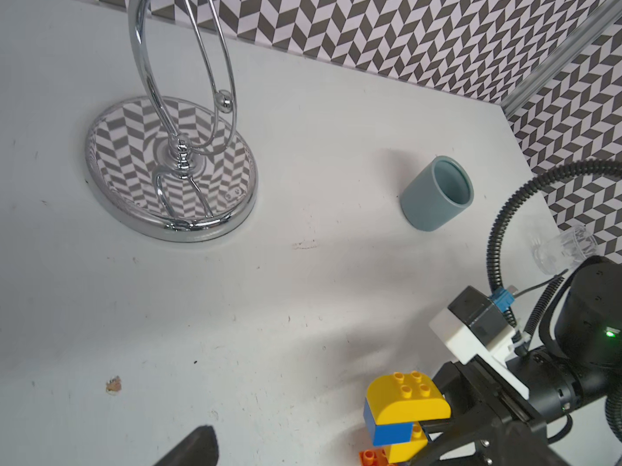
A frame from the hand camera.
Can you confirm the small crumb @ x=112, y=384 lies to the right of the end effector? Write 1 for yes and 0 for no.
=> 0
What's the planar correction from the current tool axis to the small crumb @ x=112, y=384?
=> 17.7 cm to the left, 9.3 cm down
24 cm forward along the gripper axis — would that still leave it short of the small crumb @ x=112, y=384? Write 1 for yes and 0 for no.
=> 0
